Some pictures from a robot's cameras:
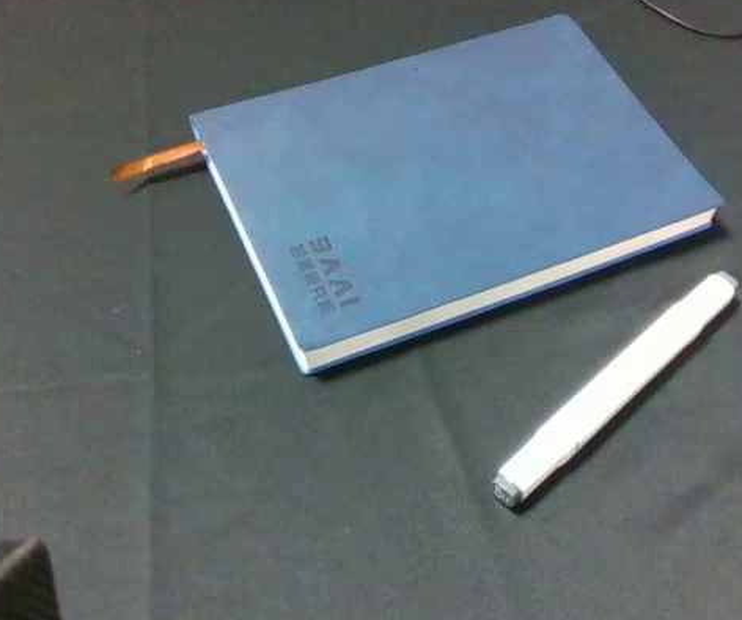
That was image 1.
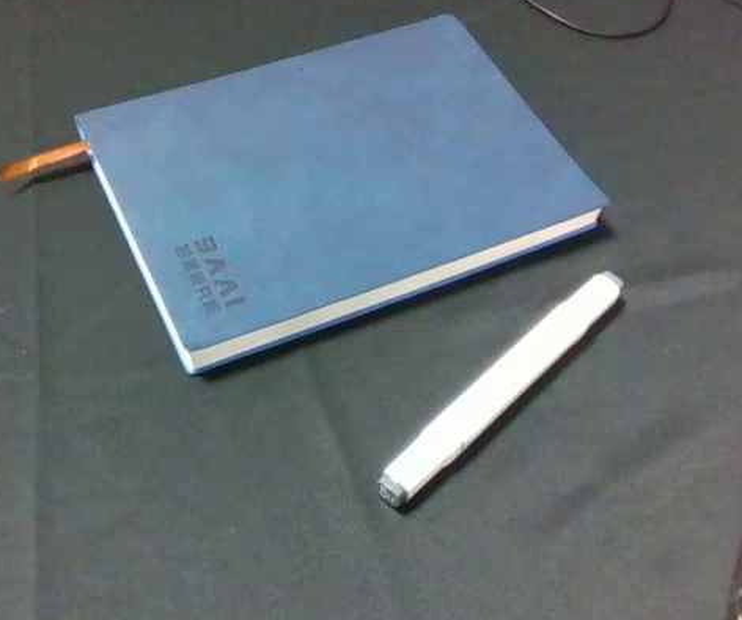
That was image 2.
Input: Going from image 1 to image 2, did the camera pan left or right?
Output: right
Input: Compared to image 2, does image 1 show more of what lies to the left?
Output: yes
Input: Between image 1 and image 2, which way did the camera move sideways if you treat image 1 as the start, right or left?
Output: right
